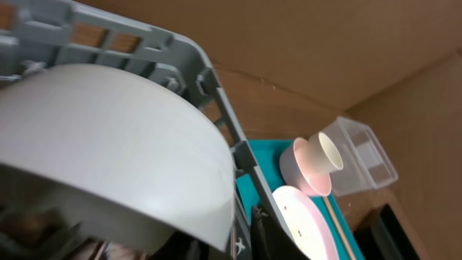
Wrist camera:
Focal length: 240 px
The lateral move that lines the hand up with the teal tray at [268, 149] is 73 mm right.
Counting only the direction the gripper points, the teal tray is ahead of the jaw tips by 326 mm.
